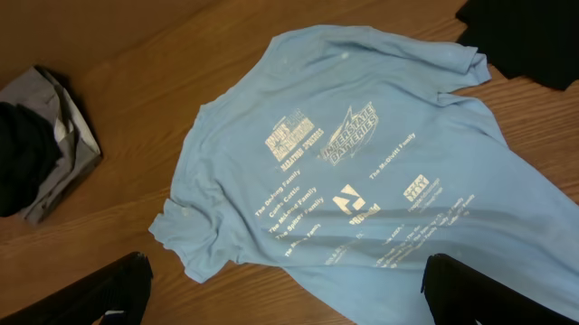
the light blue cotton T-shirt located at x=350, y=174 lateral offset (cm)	right 10.1
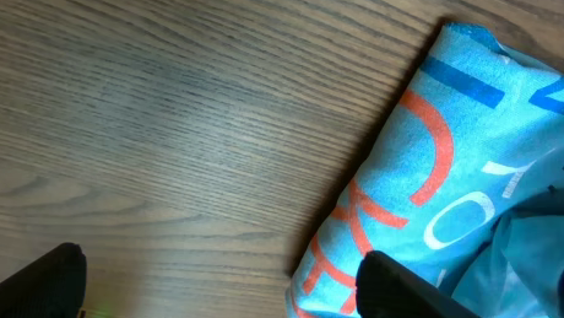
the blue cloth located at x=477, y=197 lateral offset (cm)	right 11.9
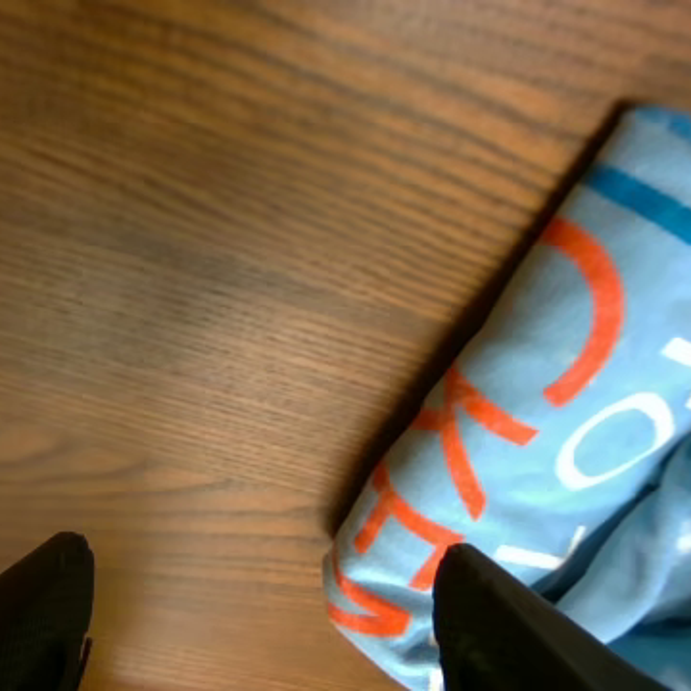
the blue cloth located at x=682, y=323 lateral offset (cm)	right 11.4
